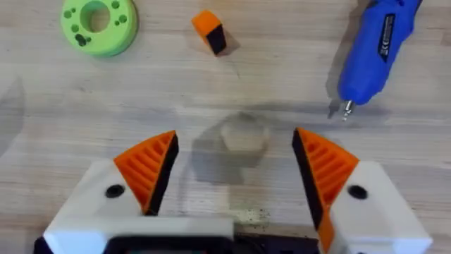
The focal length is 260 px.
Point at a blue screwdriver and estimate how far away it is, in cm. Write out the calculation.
Location: (373, 49)
Edges: (352, 46), (394, 61)
Size in pixels = √((394 − 352)² + (61 − 46)²) = 45 px
True size ≈ 4.6 cm
Depth = focal length × true size ÷ size in pixels = 260 × 4.6 ÷ 45 = 26.6 cm
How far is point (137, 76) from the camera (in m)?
0.33
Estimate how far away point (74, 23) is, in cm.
31.2
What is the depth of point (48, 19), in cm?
33.3
